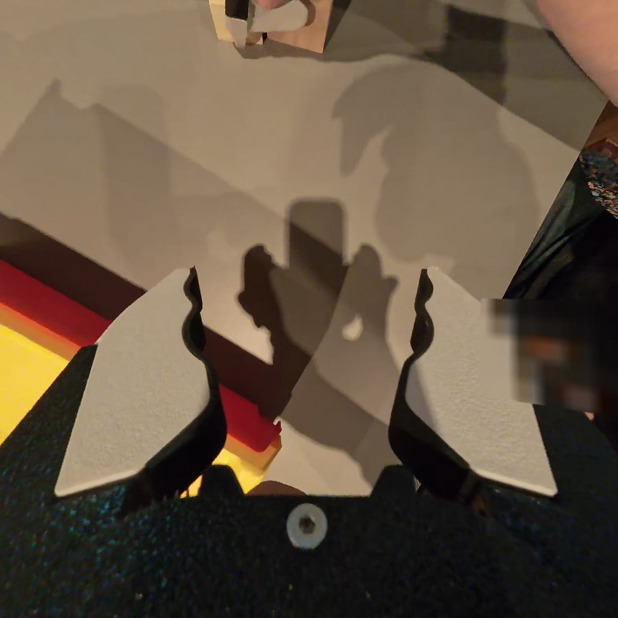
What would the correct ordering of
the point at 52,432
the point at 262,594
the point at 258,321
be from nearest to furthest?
the point at 262,594 < the point at 52,432 < the point at 258,321

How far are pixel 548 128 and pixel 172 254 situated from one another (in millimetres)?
367

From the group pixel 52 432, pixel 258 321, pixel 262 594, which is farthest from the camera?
pixel 258 321

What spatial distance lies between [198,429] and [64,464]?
23 millimetres

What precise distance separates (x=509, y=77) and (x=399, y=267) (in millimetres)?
208

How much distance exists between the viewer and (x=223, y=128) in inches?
11.36

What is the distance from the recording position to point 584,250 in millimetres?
389

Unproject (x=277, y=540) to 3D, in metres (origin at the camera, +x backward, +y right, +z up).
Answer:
(-0.049, -0.004, -0.032)

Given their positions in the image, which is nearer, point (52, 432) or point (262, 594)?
point (262, 594)

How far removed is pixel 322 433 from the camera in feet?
1.014

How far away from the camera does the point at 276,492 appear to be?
1.013ft

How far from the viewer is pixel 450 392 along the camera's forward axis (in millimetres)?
75

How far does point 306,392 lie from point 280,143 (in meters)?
0.222

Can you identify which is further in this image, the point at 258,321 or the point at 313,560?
the point at 258,321

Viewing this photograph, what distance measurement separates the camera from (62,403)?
7.2cm

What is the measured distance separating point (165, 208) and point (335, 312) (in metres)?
0.173

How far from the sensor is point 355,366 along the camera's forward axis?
0.308 m

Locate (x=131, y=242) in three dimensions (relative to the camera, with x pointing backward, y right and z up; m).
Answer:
(-0.288, -0.151, 0.058)

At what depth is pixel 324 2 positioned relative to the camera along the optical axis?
0.248 m

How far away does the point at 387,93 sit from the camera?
0.976 feet

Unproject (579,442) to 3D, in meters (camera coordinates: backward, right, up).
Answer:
(-0.065, 0.051, -0.025)

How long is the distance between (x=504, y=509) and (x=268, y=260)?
0.262 m
